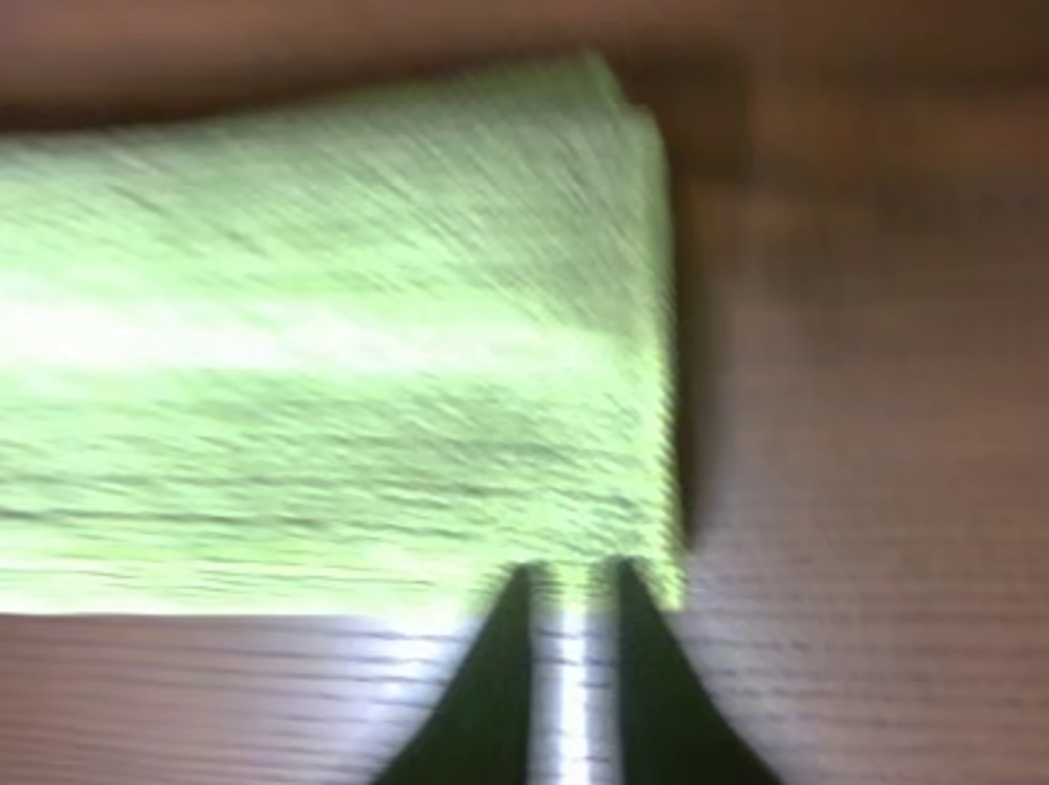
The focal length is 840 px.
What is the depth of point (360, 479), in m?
0.18
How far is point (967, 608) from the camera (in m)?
0.16
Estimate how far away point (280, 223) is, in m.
0.18
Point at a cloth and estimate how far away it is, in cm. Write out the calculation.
Position in the image: (236, 362)
Opposite edges: (194, 124), (215, 611)
Apparent span = sqrt((215 - 194)^2 + (611 - 124)^2) = 487 px
Physical span ≈ 11.2 cm
Distance = focal length * physical span / apparent span = 840 * 11.2 / 487 = 19.3 cm
